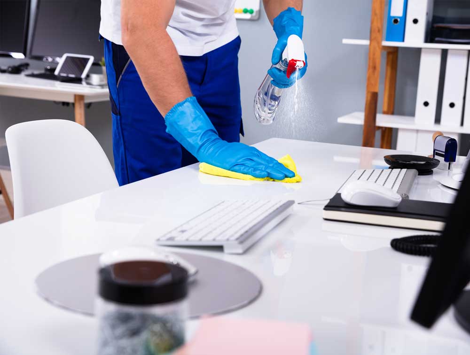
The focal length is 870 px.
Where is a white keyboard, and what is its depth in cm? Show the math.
Location: (230, 225)
Opposite edges: (157, 243), (293, 209)
Size in the image = sqrt((293 - 157)^2 + (243 - 209)^2) = 140 px
Actual size ≈ 19.4 cm
Distance = focal length * actual size / size in the image = 870 * 19.4 / 140 = 120.6 cm
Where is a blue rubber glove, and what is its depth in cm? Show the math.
Location: (216, 148)
Opposite edges: (167, 114), (293, 177)
Size in the image = sqrt((293 - 167)^2 + (177 - 114)^2) = 141 px
Actual size ≈ 26.9 cm
Distance = focal length * actual size / size in the image = 870 * 26.9 / 141 = 166.0 cm
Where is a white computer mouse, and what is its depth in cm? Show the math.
Location: (146, 257)
Opposite edges: (103, 253), (197, 268)
Size in the image = sqrt((197 - 103)^2 + (268 - 253)^2) = 95 px
Actual size ≈ 10.7 cm
Distance = focal length * actual size / size in the image = 870 * 10.7 / 95 = 98.0 cm
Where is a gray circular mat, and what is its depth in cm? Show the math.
Location: (201, 298)
Opposite edges: (35, 283), (261, 287)
Size in the image = sqrt((261 - 35)^2 + (287 - 283)^2) = 226 px
Actual size ≈ 26.5 cm
Distance = focal length * actual size / size in the image = 870 * 26.5 / 226 = 102.0 cm
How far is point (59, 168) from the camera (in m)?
1.72
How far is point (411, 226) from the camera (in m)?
1.29
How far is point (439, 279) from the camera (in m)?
0.83
